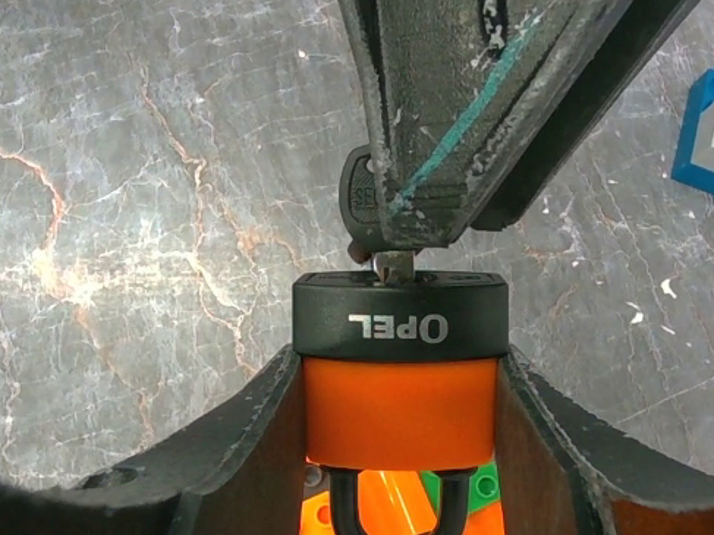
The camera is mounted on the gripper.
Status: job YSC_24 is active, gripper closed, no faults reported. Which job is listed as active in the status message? YSC_24
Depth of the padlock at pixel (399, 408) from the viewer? approximately 13.1 cm
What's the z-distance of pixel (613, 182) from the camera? approximately 33.4 cm
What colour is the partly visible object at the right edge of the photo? The object at the right edge is blue.
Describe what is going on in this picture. Gripper jaws hold a padlock upside down while a worn dark tool above it holds a key at the lock's keyhole. Below is a grey surface with pale and rusty marble-like veins. Some colourful plastic pieces show at the bottom and right edges.
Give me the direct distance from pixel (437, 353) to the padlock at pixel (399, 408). approximately 1.4 cm
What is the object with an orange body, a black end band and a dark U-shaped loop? A padlock
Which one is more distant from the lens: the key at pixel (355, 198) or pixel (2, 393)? pixel (2, 393)
